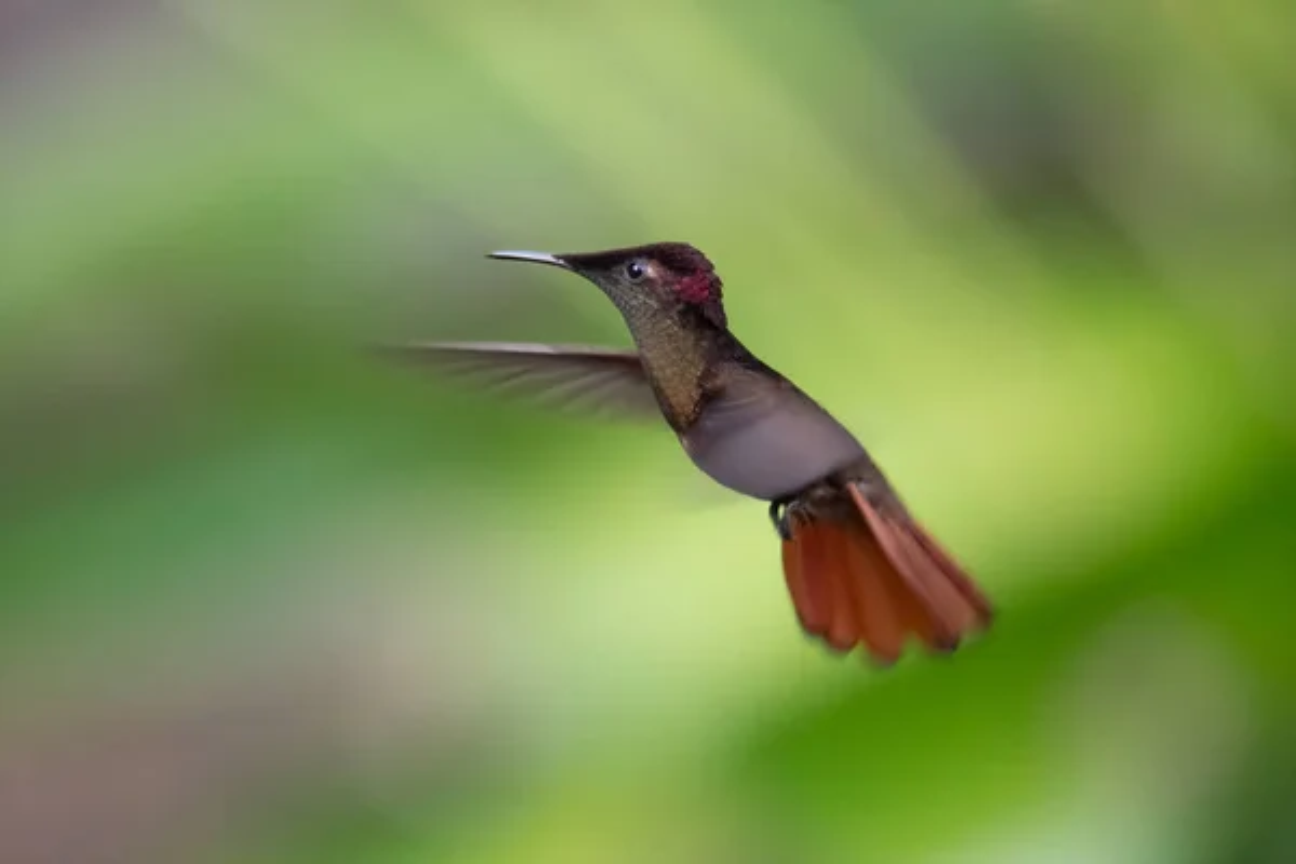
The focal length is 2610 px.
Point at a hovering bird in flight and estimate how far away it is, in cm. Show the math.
Location: (748, 446)
Edges: (489, 255), (973, 631)
Apparent span = √((973 - 489)² + (631 - 255)²) = 613 px
True span ≈ 8.6 cm
Depth = focal length · true span / apparent span = 2610 · 8.6 / 613 = 36.6 cm
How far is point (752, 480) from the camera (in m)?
0.36
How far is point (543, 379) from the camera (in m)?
0.44
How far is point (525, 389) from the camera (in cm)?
42.9
